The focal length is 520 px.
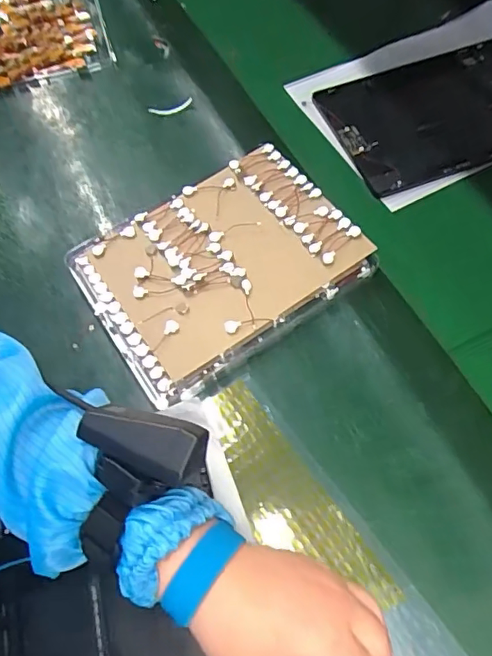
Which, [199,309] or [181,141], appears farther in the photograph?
[181,141]

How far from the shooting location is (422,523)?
36.7 centimetres

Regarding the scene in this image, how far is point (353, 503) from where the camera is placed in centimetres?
38.1

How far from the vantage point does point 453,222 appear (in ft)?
1.63

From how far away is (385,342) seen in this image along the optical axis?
429 mm

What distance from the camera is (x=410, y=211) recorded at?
49.7 centimetres

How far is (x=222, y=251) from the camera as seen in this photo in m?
0.44

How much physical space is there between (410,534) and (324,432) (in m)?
0.09

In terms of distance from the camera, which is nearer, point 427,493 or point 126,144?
point 427,493

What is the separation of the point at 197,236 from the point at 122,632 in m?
0.30

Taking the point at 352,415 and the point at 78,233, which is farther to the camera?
the point at 78,233

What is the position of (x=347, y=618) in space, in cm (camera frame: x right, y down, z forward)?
(5.2, 14.9, 26.9)

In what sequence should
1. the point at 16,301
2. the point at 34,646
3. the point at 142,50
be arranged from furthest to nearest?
the point at 142,50 → the point at 16,301 → the point at 34,646

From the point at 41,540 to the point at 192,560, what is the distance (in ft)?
0.28

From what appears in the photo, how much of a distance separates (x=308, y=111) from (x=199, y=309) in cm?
27.5

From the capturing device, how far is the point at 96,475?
295mm

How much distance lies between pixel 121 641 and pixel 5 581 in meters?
0.09

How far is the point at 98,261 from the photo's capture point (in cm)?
45.4

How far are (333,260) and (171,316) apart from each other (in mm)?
141

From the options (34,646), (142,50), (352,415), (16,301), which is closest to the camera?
(34,646)

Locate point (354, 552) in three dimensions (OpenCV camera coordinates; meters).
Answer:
(0.075, 0.155, 0.362)

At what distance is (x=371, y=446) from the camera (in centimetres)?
39.7

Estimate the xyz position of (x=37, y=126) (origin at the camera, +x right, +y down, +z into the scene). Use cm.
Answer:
(-22.5, -21.8, 56.7)
